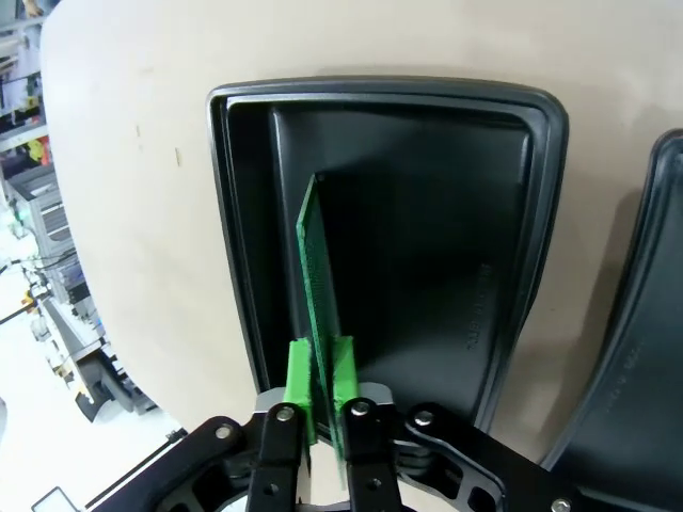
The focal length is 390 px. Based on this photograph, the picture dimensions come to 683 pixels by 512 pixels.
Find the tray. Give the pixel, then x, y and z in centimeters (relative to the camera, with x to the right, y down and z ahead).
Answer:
(385, 95), at (1.2, -5.0, 10.5)

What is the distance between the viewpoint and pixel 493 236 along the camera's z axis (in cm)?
13.1

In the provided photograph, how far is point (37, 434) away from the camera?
2.507 meters

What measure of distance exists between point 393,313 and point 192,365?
262 mm

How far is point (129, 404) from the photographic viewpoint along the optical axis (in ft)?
8.555

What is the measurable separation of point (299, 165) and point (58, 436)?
12.905 feet

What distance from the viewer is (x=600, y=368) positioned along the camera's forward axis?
3.89 inches

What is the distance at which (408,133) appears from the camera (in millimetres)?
134

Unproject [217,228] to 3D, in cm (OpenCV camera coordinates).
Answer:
(-7.9, -2.2, 23.2)

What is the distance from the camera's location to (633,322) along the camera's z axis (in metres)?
0.110

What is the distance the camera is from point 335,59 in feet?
0.458

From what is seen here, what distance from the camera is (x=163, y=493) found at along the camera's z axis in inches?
2.80

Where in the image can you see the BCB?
(313,257)

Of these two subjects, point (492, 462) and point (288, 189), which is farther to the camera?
point (288, 189)

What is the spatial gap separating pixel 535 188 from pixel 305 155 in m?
0.102

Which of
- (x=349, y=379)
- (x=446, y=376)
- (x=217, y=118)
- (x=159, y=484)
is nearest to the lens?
(x=159, y=484)

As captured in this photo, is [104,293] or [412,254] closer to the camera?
[412,254]

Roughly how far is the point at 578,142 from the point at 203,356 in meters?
0.326

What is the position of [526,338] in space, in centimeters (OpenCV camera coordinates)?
(7.3, 3.0, 14.1)
